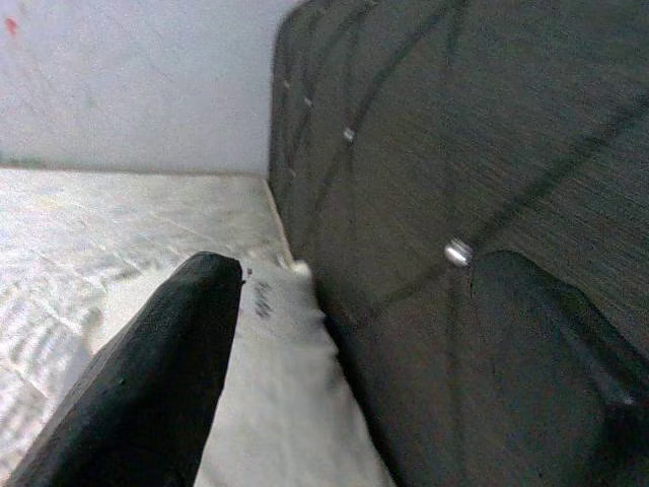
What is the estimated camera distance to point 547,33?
24.8 cm

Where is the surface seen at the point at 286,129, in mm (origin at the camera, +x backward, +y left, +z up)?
(-1024, 96, 273)

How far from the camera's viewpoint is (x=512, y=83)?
0.885 ft

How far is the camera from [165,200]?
3.695 ft

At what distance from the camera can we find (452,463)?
32.1 cm

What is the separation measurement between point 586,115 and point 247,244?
82.0 cm

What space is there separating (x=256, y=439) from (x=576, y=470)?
334mm

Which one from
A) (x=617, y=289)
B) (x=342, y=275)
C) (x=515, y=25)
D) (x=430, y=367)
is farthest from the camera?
(x=342, y=275)

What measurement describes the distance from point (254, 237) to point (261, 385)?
0.62 metres

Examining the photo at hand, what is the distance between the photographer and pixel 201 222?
1035 mm

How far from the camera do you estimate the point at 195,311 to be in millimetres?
73

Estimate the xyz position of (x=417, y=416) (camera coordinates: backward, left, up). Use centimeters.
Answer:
(-37.8, -8.4, -16.2)

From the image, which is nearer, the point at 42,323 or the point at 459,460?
the point at 459,460

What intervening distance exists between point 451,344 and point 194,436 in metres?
0.28

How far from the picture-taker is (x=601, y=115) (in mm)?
207

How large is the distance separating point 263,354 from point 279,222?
25.96 inches

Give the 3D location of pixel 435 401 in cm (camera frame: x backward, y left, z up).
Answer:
(-34.6, -9.2, -13.5)

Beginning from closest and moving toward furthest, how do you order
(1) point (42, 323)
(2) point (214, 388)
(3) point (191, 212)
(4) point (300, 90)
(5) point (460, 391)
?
(2) point (214, 388) → (5) point (460, 391) → (1) point (42, 323) → (4) point (300, 90) → (3) point (191, 212)

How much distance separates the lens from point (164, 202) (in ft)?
3.65

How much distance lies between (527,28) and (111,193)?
1.12m

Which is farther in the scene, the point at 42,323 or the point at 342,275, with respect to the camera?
the point at 42,323

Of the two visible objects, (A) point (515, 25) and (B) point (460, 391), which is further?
(B) point (460, 391)

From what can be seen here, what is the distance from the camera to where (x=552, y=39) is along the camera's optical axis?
24.3 centimetres
